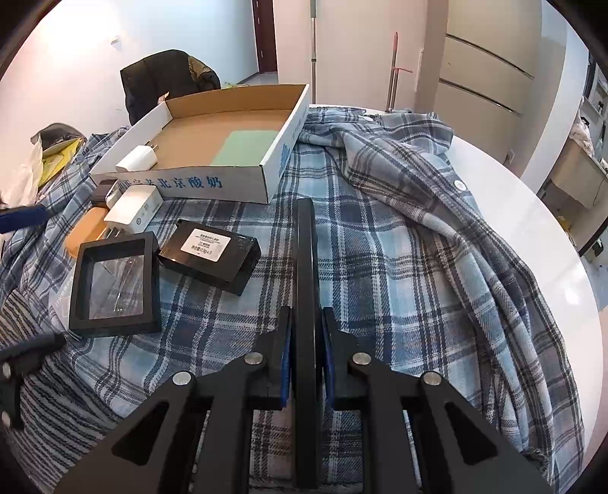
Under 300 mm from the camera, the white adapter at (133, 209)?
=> yes
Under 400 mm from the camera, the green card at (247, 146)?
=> yes
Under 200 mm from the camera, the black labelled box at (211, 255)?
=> yes
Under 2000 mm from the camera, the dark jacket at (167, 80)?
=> yes
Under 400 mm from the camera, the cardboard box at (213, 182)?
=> yes
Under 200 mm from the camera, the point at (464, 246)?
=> yes
